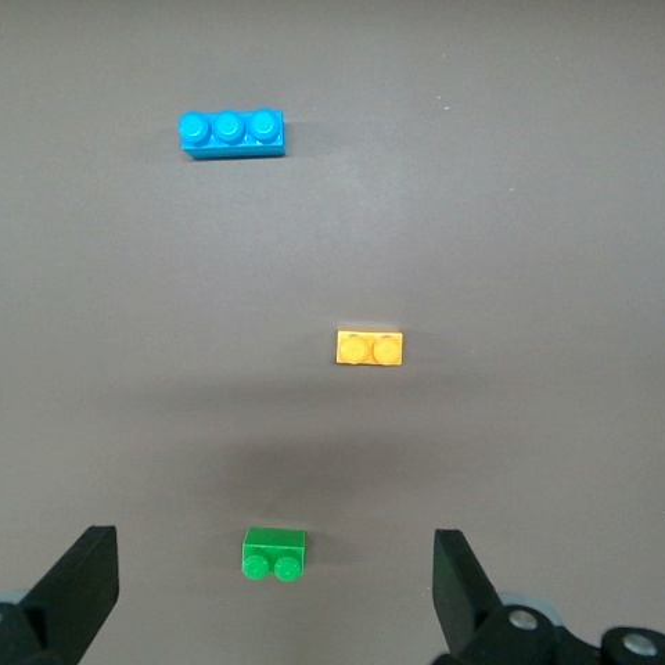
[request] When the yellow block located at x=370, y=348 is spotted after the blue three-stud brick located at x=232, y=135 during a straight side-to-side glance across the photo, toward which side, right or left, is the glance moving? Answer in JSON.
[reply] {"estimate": "right"}
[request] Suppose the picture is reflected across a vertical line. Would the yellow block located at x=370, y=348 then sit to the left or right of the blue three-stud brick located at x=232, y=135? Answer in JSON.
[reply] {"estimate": "left"}
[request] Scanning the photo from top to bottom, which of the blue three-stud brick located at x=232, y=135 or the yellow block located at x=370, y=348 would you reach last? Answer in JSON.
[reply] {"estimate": "the yellow block"}
